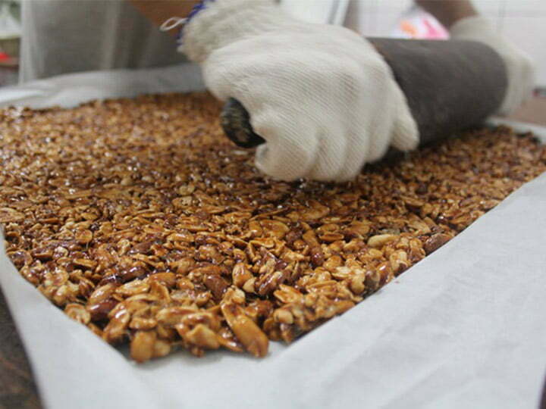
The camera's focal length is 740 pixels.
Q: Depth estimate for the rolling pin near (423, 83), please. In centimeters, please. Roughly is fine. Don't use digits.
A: seventy-six centimetres
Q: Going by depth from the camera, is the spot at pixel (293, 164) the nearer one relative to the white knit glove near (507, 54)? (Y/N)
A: Y
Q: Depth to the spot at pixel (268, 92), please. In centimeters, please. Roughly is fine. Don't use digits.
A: sixty-four centimetres
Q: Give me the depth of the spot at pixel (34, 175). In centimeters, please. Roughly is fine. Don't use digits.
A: sixty-nine centimetres
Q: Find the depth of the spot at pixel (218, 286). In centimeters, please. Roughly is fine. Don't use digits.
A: fifty-seven centimetres
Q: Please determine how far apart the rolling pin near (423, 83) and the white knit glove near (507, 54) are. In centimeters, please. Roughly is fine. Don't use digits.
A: twenty-four centimetres
